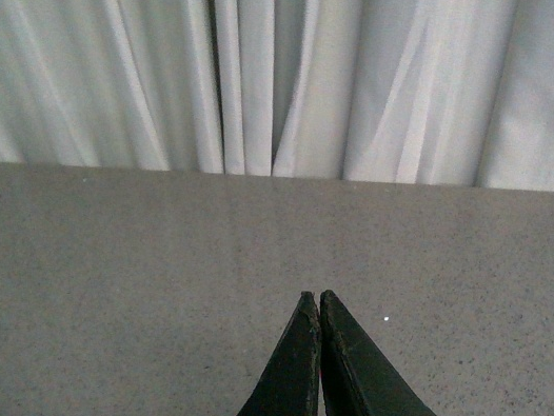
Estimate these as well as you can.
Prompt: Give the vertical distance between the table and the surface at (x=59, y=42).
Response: It's 7.5 inches up.

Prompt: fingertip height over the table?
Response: The tips are 9.4 inches up.

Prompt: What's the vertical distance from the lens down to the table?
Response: It's 12.3 inches up.

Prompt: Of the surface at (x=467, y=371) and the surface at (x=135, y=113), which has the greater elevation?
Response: The surface at (x=135, y=113) is higher.

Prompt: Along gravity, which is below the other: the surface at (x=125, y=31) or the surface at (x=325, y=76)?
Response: The surface at (x=325, y=76) is lower.

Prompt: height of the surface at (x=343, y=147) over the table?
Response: It's 1.9 inches up.

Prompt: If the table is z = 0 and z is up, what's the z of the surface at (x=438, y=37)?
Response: It's 8.1 inches up.

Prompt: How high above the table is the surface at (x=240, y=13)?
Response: It's 9.1 inches up.

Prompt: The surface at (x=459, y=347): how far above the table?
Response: It's 0.0 inches up.

